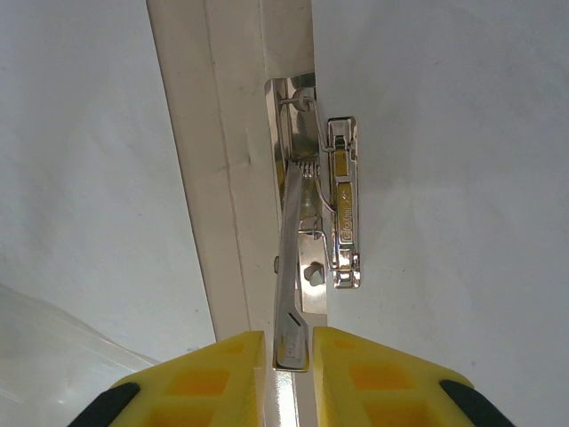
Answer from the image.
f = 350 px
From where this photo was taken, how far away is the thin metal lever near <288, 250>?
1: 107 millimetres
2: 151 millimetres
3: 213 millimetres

1

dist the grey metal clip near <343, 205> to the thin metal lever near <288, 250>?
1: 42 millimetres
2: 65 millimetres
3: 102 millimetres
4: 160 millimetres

1

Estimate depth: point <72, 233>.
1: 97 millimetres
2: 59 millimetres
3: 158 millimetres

3

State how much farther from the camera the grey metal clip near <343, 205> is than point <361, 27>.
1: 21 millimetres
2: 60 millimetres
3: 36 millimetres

1

